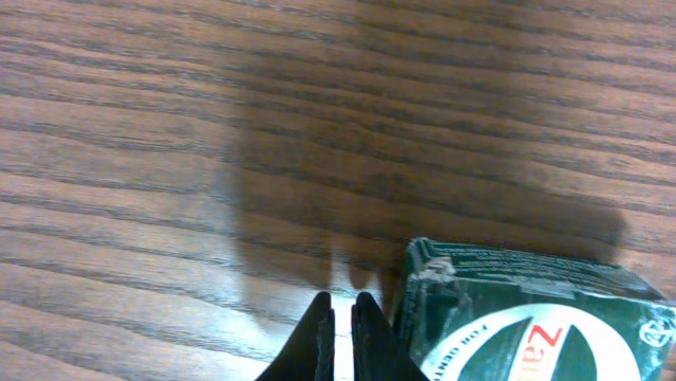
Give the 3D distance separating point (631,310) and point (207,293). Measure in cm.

Close to 11.2 cm.

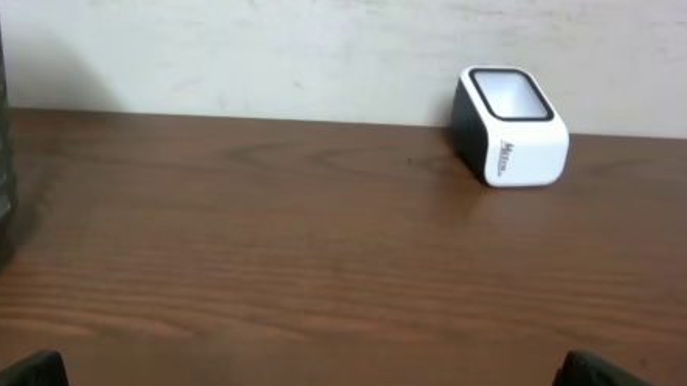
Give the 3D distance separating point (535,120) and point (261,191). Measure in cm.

Close to 27.8 cm.

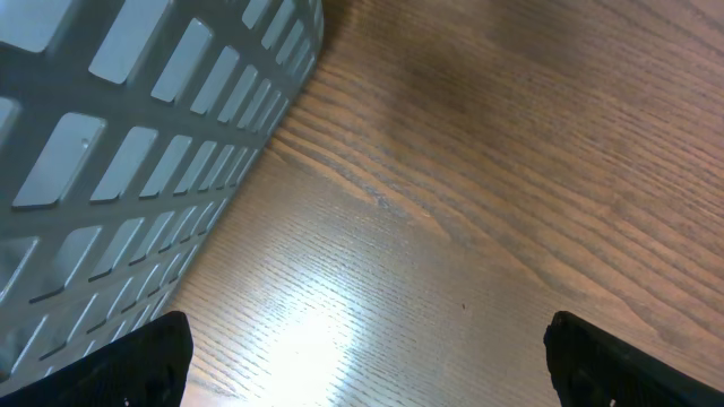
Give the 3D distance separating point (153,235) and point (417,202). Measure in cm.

Close to 17.3 cm.

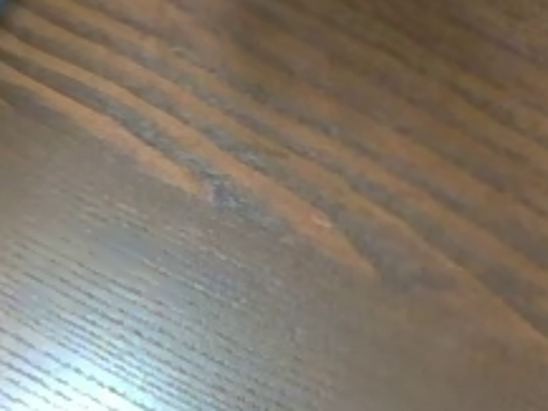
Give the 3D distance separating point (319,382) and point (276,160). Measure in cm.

Close to 7.6 cm.

